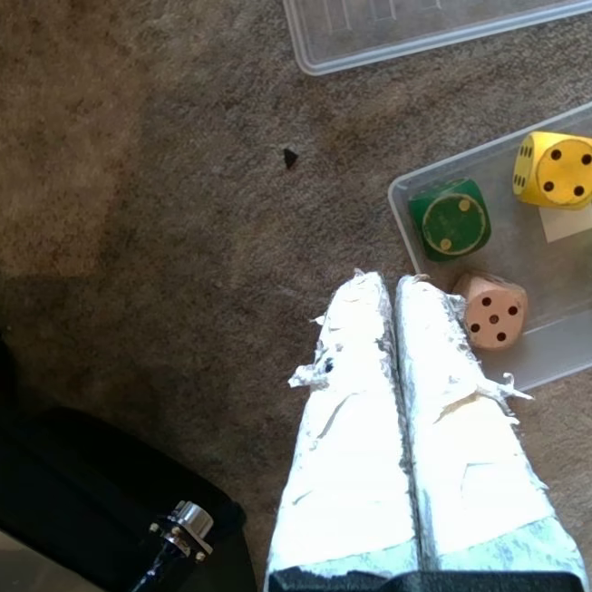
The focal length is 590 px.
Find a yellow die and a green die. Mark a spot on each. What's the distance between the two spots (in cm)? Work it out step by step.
Yellow die: at (558, 178), depth: about 41.3 cm
Green die: at (449, 209), depth: about 42.2 cm
Gap in the image plane: about 7.8 cm
Depth gap = 42.2 - 41.3 = 0.9 cm
Distance = sqrt(gap in the image plane^2 + depth gap^2) = sqrt(7.8^2 + 0.9^2) = 7.9 cm
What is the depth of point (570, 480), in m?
0.56
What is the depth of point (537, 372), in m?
0.51
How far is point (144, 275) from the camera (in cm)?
50.3
